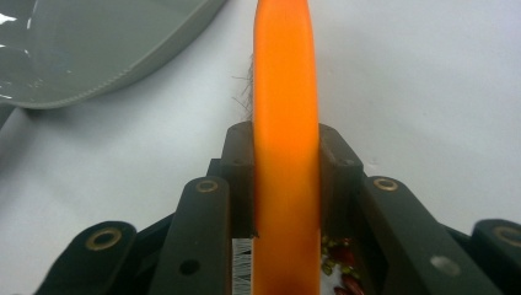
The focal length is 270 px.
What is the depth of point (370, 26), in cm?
15.7
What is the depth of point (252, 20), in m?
0.175
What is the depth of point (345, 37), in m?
0.158
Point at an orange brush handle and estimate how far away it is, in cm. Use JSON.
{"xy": [286, 245], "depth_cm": 7.3}
